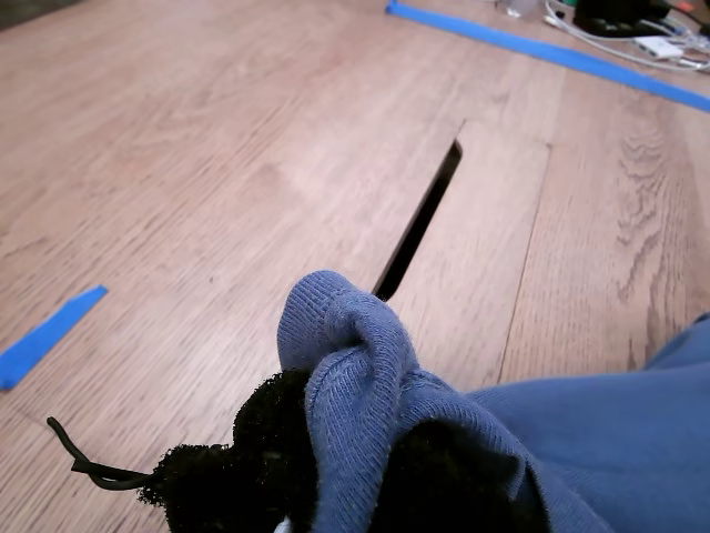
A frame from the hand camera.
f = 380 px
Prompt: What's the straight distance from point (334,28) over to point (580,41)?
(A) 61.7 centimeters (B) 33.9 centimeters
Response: (B) 33.9 centimeters

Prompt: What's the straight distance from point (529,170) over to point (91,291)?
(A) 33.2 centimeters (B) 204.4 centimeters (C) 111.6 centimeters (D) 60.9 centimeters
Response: (A) 33.2 centimeters

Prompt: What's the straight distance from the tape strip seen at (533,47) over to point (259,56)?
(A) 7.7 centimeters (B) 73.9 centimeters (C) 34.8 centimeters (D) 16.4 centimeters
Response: (C) 34.8 centimeters

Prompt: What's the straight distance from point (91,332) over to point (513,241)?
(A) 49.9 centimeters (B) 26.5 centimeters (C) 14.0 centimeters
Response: (B) 26.5 centimeters

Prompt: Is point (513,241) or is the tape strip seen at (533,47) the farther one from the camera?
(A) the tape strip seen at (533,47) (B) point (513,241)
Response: (A) the tape strip seen at (533,47)

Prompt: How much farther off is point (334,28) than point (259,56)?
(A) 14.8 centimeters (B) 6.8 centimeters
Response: (B) 6.8 centimeters

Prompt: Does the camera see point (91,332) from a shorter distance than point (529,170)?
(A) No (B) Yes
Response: (B) Yes

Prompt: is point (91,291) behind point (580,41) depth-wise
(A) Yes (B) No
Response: (B) No

